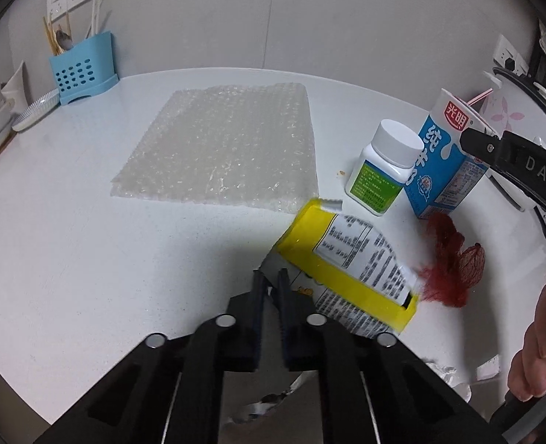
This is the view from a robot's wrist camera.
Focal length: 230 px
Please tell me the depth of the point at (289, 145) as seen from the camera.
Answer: 21.3 cm.
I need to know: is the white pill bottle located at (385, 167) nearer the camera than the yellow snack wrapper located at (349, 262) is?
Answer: No.
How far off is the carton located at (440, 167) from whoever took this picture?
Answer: 14.8 cm.
